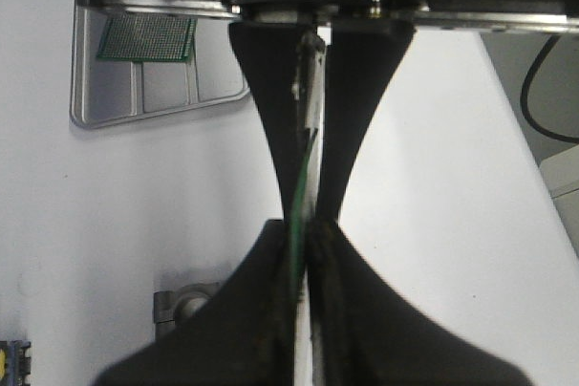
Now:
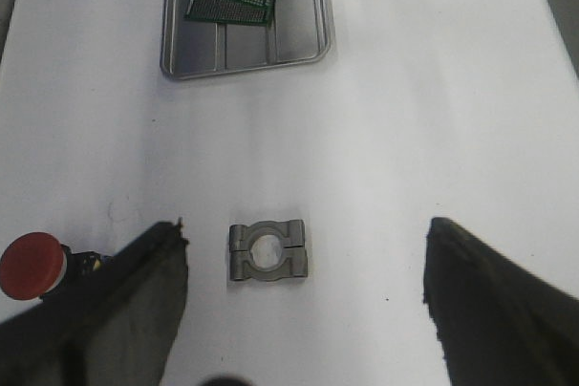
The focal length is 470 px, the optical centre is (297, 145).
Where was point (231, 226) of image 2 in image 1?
[156, 293]
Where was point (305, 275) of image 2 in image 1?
hidden
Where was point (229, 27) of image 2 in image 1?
[146, 66]
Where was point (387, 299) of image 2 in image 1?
hidden
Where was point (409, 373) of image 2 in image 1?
out of view
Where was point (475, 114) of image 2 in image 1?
[406, 147]
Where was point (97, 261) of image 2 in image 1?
[2, 351]
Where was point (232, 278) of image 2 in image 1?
hidden
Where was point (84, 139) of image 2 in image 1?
out of view
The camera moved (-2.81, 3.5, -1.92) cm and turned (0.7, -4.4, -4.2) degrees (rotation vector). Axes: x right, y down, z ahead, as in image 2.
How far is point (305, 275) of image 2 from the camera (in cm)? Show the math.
In image 1: hidden, so can't triangulate
Depth ≈ 30.8 cm
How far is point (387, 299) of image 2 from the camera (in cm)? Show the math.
In image 1: hidden, so can't triangulate
Depth ≈ 30.6 cm
